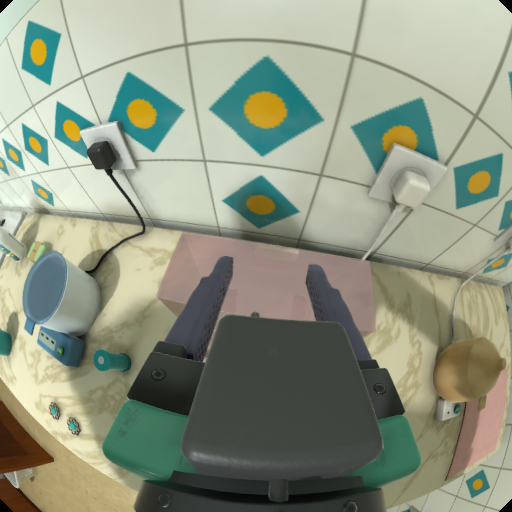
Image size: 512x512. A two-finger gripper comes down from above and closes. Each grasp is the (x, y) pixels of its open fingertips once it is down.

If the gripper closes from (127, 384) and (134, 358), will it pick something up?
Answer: No

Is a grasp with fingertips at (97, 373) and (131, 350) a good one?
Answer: Yes

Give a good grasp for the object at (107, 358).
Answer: [[112, 345], [113, 378]]

